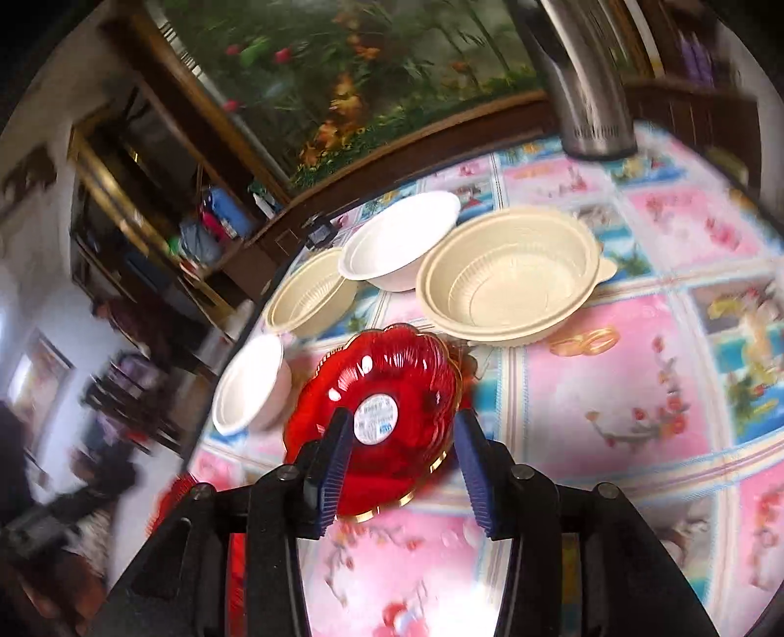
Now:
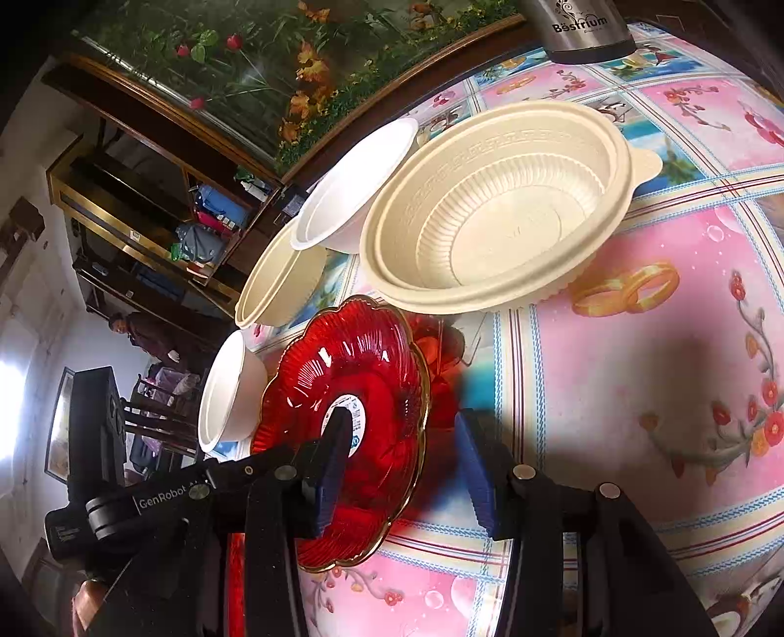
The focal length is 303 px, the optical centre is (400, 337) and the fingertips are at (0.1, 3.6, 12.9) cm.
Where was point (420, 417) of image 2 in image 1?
[452, 405]
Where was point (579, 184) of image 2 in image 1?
[565, 273]
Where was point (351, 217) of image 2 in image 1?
[407, 264]
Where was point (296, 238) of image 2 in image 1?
[345, 268]
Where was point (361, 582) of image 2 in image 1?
[385, 536]
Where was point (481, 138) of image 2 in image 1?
[505, 227]
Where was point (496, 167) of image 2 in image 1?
[511, 249]
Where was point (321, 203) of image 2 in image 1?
[362, 243]
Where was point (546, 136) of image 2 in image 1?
[549, 236]
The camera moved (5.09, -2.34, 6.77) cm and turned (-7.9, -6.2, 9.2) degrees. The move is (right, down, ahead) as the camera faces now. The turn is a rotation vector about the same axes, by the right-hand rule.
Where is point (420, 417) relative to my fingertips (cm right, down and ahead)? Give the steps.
Match in image 1: (452, 405)
Lens distortion: small
Without the rotation = (452, 405) rotated by (7.9, 6.2, -9.2) degrees = (492, 352)
Shift in x = 492 − 420 = 72 px
Pixels from centre = 492 − 400 = 92 px
Depth = (focal length × move right − pixels from centre × move ahead) / shift = (303 × 5.09 − 92 × 6.77) / 72 = (1542.27 − 622.84) / 72 = 919.43 / 72 = 12.8 cm
Right of the camera = (x − centre x) × depth / focal length = (420 − 400) × 12.8 / 303 = 0.8 cm
Down from the camera = (y − centre y) × depth / focal length = (417 − 337) × 12.8 / 303 = 3.4 cm
From the fingertips = (right, down, depth) − fingertips = (0.8, 3.4, 12.8) − (0.1, 3.6, 12.9) = (0.7, -0.2, -0.1) cm
Would the fingertips close on that exact spot? yes
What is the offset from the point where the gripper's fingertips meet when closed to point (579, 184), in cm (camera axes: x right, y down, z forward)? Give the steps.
Match in image 1: (565, 273)
Lens distortion: too large to triangulate
Depth by eye ≈ 13.0 cm
Right of the camera ≈ 9.9 cm
Down from the camera ≈ -8.4 cm
From the fingertips = (right, down, depth) − fingertips = (9.9, -8.4, 13.0) − (0.1, 3.6, 12.9) = (9.8, -12.0, 0.1) cm
Would the fingertips close on that exact spot? no
